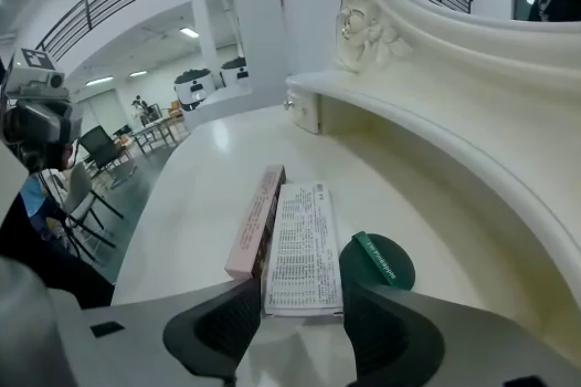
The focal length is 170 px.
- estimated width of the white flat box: 5.2 centimeters
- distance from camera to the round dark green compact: 10.6 centimeters
